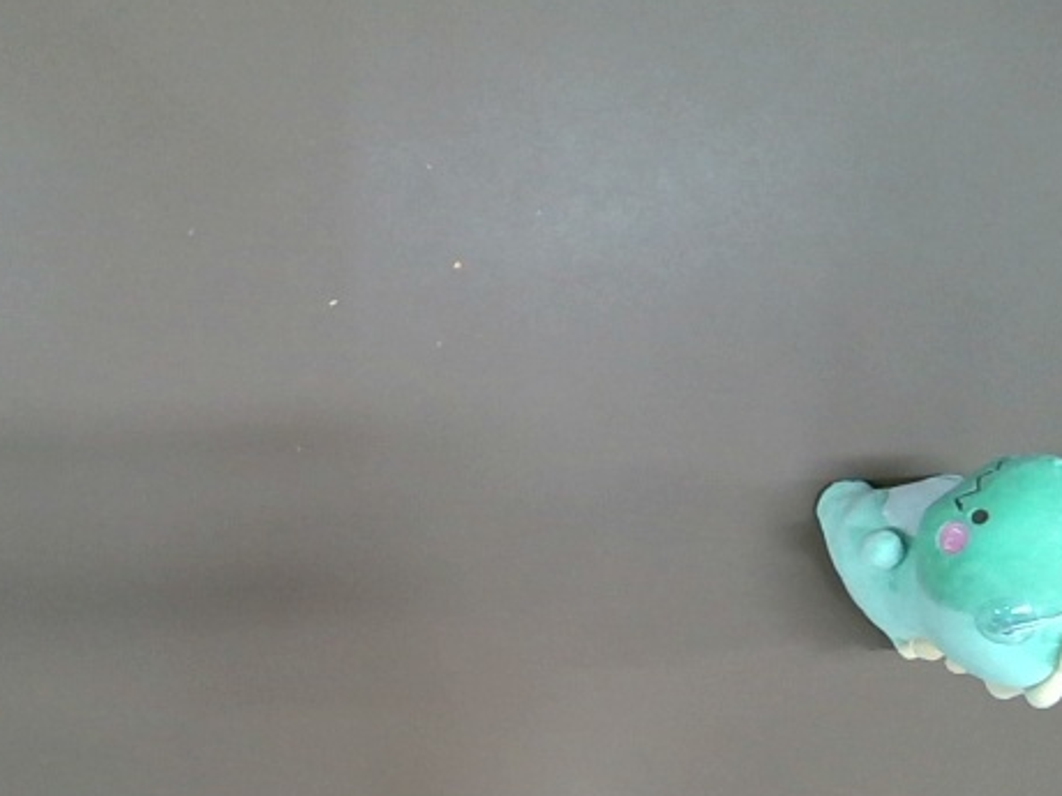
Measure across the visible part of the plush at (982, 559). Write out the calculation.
Physical size ≈ 12.5 cm
Endpoints: (970, 473), (1003, 697)
Size in the image = √((1003 − 970)² + (697 − 473)²) = 226 px
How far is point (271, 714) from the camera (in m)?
0.643
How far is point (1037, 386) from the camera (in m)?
0.585
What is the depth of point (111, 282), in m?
0.566
